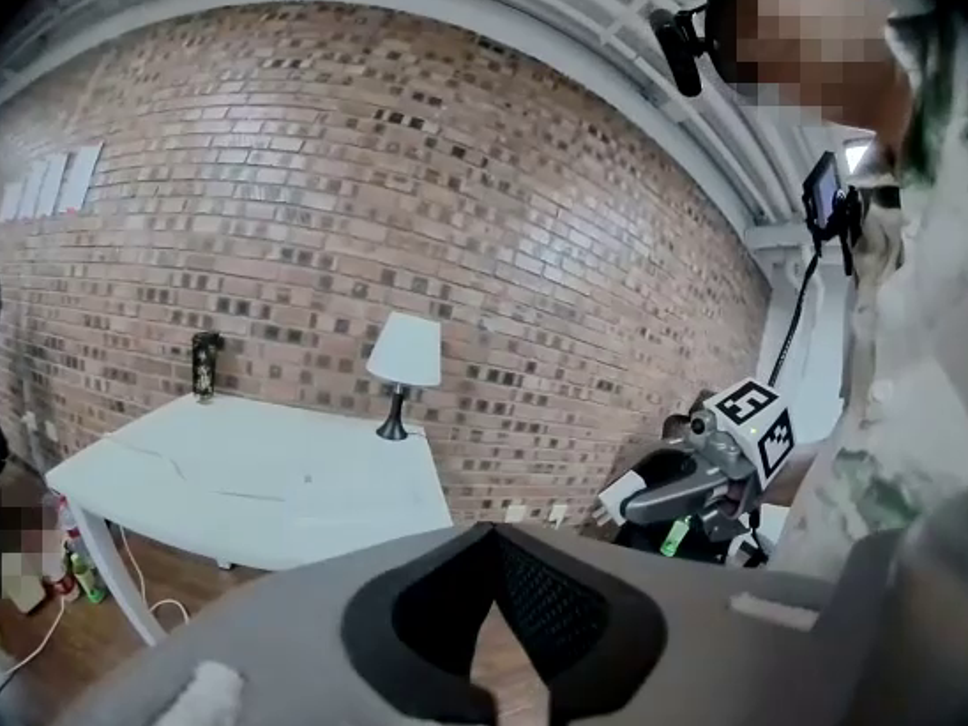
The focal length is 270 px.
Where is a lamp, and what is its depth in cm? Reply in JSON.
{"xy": [407, 348], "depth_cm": 65.9}
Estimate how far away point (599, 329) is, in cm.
105.8
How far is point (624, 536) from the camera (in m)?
1.029
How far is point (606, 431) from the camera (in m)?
1.227
